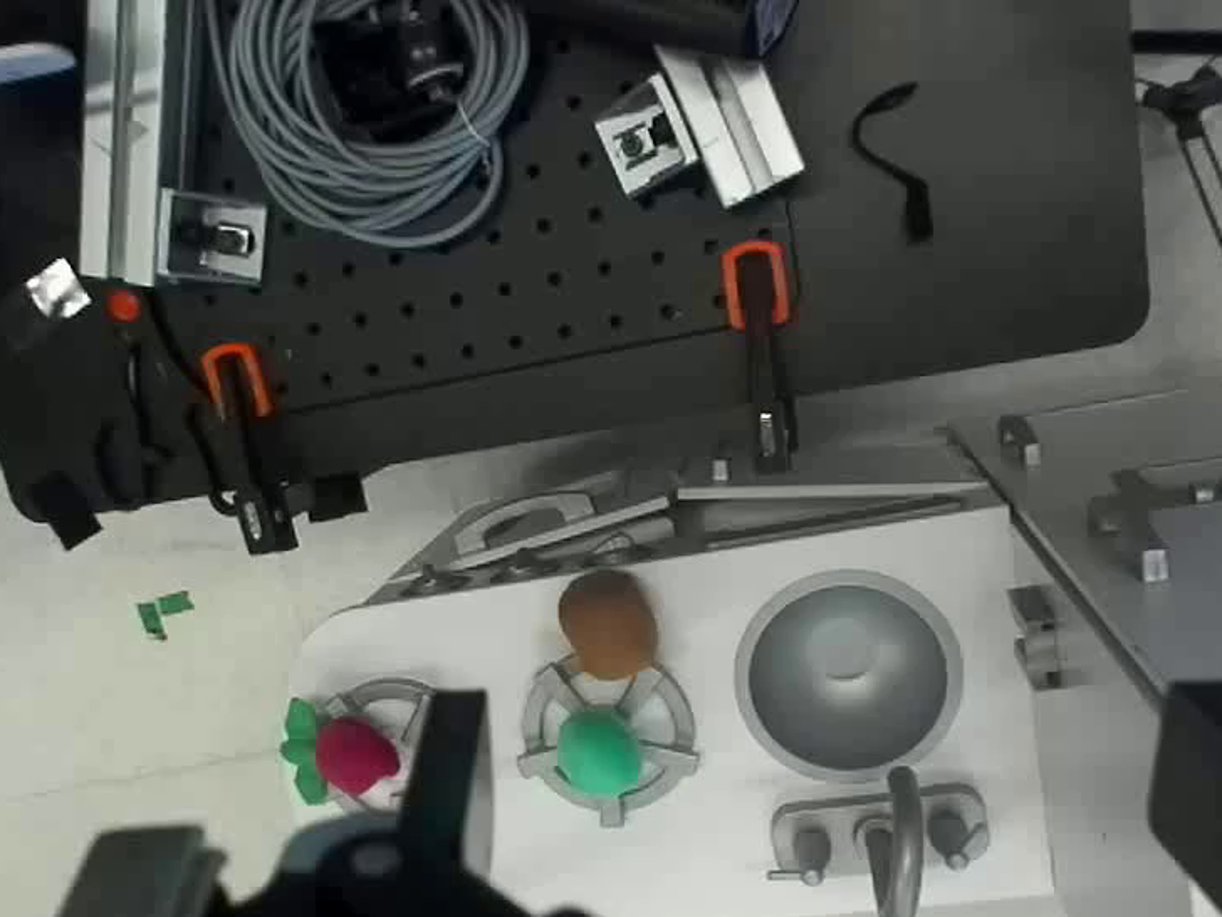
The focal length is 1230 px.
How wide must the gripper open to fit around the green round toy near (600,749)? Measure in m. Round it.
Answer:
~0.06 metres
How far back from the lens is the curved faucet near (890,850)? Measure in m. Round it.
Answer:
~0.86 metres
